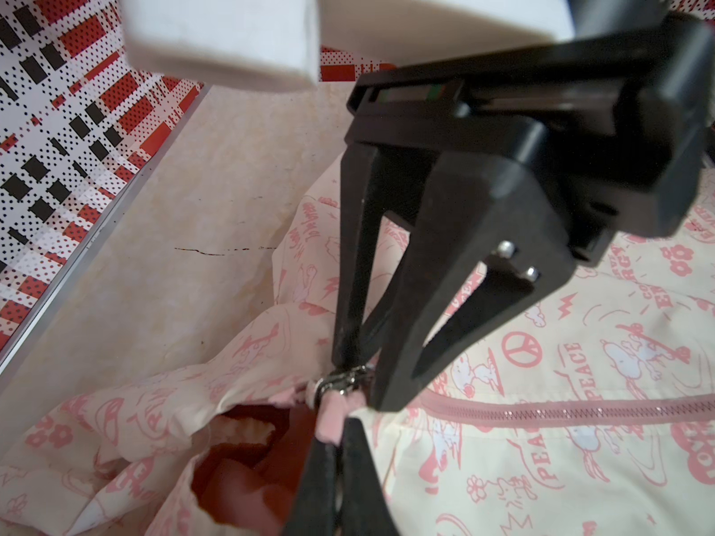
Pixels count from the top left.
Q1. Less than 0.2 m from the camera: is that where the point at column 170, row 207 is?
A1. Nope.

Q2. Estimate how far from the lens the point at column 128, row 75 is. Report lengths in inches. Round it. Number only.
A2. 17

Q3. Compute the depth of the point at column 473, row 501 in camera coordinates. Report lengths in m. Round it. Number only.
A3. 0.20

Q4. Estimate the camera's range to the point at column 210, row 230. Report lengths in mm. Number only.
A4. 356

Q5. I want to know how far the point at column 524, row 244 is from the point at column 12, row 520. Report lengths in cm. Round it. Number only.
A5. 31

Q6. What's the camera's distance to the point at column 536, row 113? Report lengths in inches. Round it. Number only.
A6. 3

